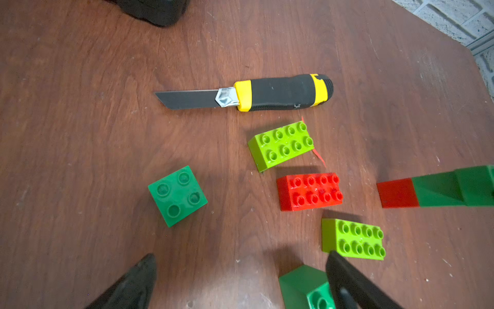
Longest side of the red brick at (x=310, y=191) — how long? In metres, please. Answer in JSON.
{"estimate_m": 0.066}

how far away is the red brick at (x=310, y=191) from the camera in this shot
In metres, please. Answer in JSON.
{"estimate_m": 0.168}

